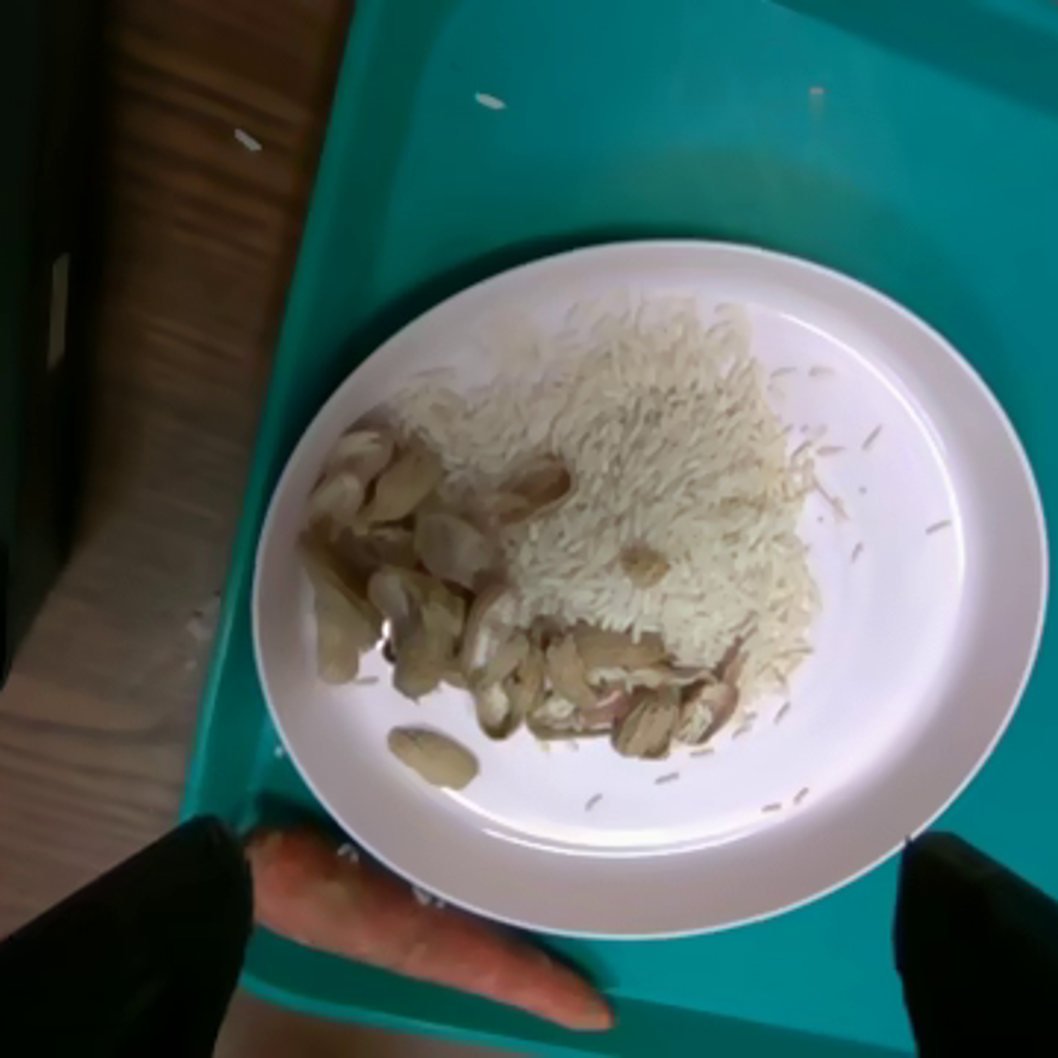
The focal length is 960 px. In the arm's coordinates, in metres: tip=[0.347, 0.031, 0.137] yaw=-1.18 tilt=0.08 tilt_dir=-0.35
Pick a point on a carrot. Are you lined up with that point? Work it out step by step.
Carrot: at (427, 927)
Going straight down, the gripper lands at: (541, 457)
Gap right in the picture ≈ -0.032 m
Gap up in the picture ≈ -0.140 m
Picture right, in the arm's axes = (cos(yaw), sin(yaw)) = (cos(-1.18), sin(-1.18)) = (0.381, -0.925)
Picture up, in the arm's axes = (-sin(yaw), cos(yaw)) = (0.925, 0.381)
Move = gap right * picture right + gap up * picture up = -0.032 * (0.381, -0.925) + (-0.140) * (0.925, 0.381) = (-0.142, -0.024) m
New position = tip + move = (0.347, 0.031) + (-0.142, -0.024) = (0.205, 0.007) m
Distance to move = sqrt((-0.142)^2 + (-0.024)^2) = 0.144 m
Lined up (within 0.02 m)? 0.144 >= 0.02, so no
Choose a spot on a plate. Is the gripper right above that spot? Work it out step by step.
Plate: at (924, 589)
Going straight down, the gripper lands at: (541, 457)
Gap right in the picture ≈ 0.098 m
Gap up in the picture ≈ -0.038 m
Picture right, in the arm's axes = (cos(yaw), sin(yaw)) = (cos(-1.18), sin(-1.18)) = (0.381, -0.925)
Picture up, in the arm's axes = (-sin(yaw), cos(yaw)) = (0.925, 0.381)
Move = gap right * picture right + gap up * picture up = 0.098 * (0.381, -0.925) + (-0.038) * (0.925, 0.381) = (0.002, -0.105) m
New position = tip + move = (0.347, 0.031) + (0.002, -0.105) = (0.349, -0.074) m
Distance to move = sqrt(0.002^2 + (-0.105)^2) = 0.105 m
Lined up (within 0.02 m)? 0.105 >= 0.02, so no
